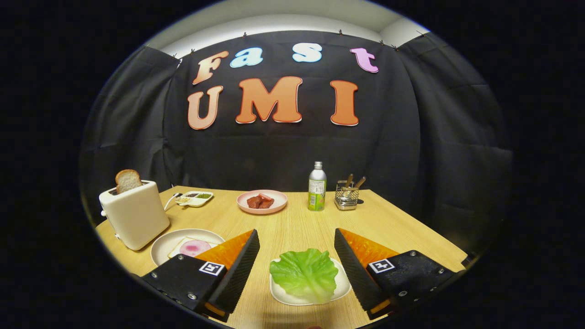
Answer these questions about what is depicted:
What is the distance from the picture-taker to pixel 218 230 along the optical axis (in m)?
0.373

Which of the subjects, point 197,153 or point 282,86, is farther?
point 197,153

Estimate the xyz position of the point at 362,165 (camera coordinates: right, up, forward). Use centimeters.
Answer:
(37.4, 3.3, 79.7)

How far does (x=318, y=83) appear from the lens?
0.699 metres

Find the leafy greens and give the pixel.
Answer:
(305, 273)

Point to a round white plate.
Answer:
(167,244)

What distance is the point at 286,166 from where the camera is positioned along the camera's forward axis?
824 millimetres

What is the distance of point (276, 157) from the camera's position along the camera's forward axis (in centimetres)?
81.5

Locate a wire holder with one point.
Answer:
(346, 197)

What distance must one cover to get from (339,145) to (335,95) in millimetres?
323

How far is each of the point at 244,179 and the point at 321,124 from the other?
1.874 ft

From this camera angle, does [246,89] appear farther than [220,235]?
Yes

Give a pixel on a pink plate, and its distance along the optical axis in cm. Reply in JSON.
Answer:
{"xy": [277, 206], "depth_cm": 52.4}

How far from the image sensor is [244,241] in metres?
0.114

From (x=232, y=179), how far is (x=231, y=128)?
1.157 ft

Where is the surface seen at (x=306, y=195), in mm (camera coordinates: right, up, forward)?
(49, -139, 727)

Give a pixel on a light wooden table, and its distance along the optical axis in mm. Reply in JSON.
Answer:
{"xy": [411, 228], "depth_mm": 339}

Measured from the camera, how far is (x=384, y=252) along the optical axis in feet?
0.269

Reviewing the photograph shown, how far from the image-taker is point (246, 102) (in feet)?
2.449

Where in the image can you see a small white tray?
(340, 289)

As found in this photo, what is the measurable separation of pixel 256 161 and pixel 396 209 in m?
0.754

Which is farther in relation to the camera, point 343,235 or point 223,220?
point 223,220

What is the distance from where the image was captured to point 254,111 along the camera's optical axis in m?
0.759
